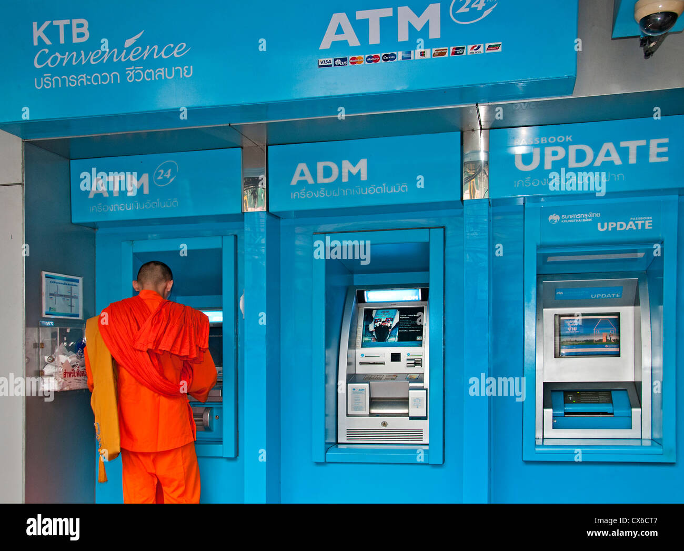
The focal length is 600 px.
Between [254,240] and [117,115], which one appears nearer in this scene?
[117,115]

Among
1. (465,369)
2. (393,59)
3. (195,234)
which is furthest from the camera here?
(195,234)

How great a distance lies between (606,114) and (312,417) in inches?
101

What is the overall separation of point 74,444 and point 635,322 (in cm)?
369

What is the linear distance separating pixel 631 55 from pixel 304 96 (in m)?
1.64

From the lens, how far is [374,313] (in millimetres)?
4199

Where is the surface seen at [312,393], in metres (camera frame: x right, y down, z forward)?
(-0.19, 0.78, 3.97)

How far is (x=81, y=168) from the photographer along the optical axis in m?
4.10

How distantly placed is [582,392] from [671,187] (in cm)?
135

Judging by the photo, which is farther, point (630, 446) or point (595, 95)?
point (630, 446)

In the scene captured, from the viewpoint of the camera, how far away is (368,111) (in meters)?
3.14

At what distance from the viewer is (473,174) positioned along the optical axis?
3.60 m

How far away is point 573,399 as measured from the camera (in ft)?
12.5

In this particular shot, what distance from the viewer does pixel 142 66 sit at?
309cm

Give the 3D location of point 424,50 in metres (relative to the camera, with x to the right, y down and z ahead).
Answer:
(0.39, -1.06, 2.85)

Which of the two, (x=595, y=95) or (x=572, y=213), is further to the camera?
(x=572, y=213)

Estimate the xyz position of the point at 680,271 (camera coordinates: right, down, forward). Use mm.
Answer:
(2038, -25, 3621)

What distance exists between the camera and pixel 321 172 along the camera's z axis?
3791mm

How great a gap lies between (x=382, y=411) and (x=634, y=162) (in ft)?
7.08

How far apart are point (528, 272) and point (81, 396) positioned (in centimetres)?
303

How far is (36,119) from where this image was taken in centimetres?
320

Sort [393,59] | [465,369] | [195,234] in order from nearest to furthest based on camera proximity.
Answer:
[393,59] < [465,369] < [195,234]

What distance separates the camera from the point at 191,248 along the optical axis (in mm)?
4172
